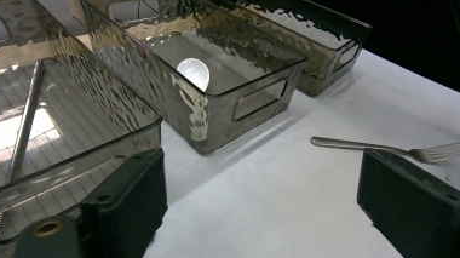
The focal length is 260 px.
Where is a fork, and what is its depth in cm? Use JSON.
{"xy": [435, 154], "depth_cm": 34.0}
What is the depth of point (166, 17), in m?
0.430
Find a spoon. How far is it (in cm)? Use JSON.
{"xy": [193, 68], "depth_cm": 34.6}
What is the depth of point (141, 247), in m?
0.077
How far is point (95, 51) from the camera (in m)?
0.367
